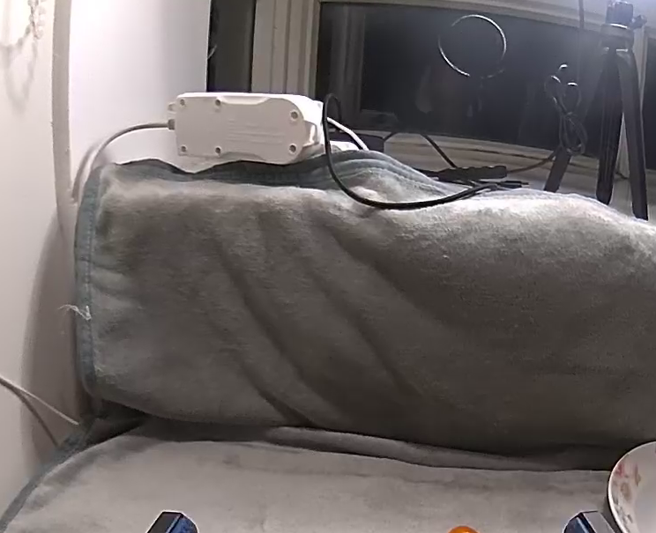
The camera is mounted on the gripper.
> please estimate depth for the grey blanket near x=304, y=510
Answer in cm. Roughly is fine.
About 34 cm from the camera.
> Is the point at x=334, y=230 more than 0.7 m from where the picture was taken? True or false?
False
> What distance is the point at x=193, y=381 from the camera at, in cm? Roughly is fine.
Estimated at 40 cm.
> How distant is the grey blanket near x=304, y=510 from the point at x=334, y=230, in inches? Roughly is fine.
It's about 8 in.
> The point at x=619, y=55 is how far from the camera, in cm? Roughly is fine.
About 42 cm.
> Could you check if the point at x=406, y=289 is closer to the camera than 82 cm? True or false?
True
